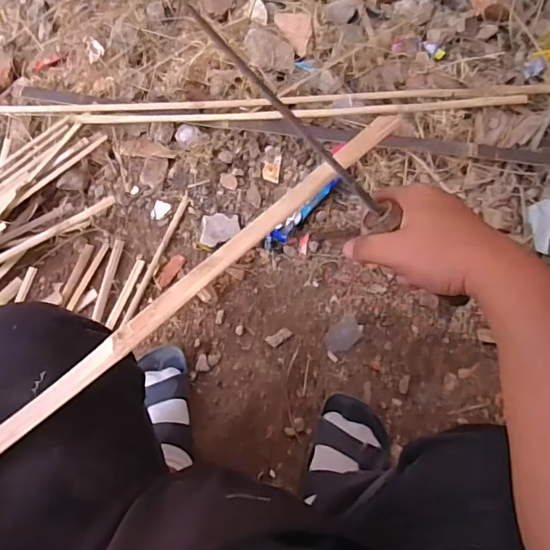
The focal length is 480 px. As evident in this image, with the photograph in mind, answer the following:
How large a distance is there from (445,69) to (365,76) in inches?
5.64

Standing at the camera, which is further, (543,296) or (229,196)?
(229,196)

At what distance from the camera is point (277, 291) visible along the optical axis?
2.742 ft

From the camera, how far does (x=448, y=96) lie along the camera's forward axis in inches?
33.67

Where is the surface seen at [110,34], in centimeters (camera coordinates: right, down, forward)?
(-32.8, -48.1, 90.4)

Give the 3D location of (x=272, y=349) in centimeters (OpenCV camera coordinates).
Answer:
(-0.6, 11.7, 79.7)

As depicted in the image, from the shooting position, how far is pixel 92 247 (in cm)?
82.2

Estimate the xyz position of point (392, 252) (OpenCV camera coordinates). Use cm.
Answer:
(9.0, -1.8, 38.0)

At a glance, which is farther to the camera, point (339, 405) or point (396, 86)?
point (396, 86)

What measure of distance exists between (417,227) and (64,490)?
0.317m

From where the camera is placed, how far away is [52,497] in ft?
1.112

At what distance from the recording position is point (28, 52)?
90.8 cm

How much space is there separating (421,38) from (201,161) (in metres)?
0.485

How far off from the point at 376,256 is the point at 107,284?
54.6cm

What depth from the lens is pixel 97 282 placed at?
31.76 inches

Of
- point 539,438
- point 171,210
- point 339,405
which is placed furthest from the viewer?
point 171,210

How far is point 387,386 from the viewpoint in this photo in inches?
31.08

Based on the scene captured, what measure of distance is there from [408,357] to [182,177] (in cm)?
48.9

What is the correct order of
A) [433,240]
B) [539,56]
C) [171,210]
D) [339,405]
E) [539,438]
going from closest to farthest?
[539,438]
[433,240]
[339,405]
[171,210]
[539,56]

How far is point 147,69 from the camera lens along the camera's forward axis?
2.898ft

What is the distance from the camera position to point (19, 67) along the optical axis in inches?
34.85

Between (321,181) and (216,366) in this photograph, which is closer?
(321,181)

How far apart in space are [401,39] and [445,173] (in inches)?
11.31
